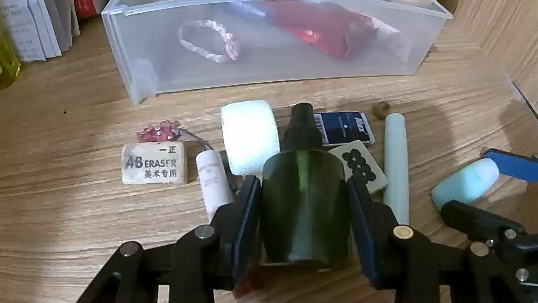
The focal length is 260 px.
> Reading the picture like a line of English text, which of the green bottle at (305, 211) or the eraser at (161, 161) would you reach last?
the green bottle
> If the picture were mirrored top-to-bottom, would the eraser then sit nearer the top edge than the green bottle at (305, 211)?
no
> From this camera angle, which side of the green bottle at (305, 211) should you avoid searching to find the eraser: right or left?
right
